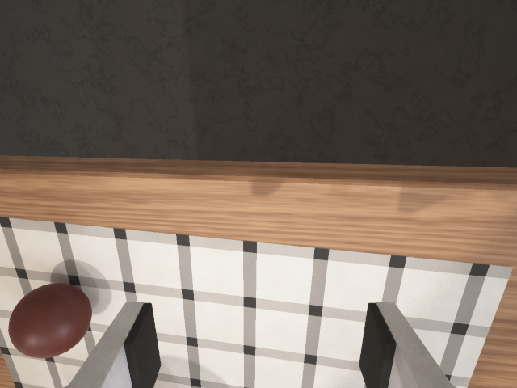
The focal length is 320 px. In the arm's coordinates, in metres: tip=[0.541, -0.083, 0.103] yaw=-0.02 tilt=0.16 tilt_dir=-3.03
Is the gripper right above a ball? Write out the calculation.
Ball: pixel (50, 320)
Spot straight below the gripper: (282, 224)
Error right in the image ≈ -0.116 m
Error up in the image ≈ -0.048 m
Image right, in the arm's axes = (cos(yaw), sin(yaw)) = (cos(-0.02), sin(-0.02)) = (1.000, -0.020)
Image up, in the arm's axes = (-sin(yaw), cos(yaw)) = (0.020, 1.000)
Move = error right · image right + error up · image up = -0.116 · (1.000, -0.020) + (-0.048) · (0.020, 1.000) = (-0.117, -0.046) m
Target = tip + move = (0.541, -0.083) + (-0.117, -0.046) = (0.424, -0.129) m
Length of the move = √((-0.117)² + (-0.046)²) = 0.126 m
Lined up (within 0.02 m)? 0.126 ≥ 0.02, so no
